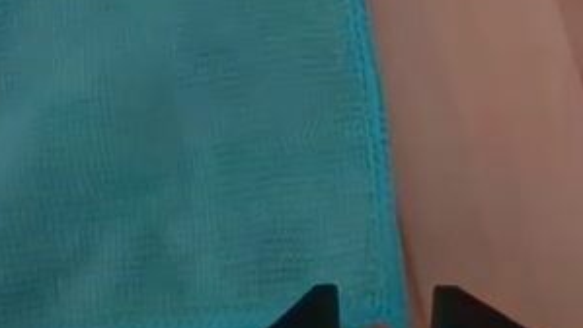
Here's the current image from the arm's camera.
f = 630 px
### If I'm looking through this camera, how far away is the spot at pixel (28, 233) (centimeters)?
About 14.9 centimeters.

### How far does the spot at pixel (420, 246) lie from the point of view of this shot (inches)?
About 5.3 inches.

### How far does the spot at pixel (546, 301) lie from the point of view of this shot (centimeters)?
About 12.8 centimeters.

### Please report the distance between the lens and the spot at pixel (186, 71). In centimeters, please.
About 15.0 centimeters.

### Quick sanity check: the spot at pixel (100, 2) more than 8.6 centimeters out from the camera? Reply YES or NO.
YES.

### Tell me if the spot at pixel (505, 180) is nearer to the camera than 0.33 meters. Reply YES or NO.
YES.

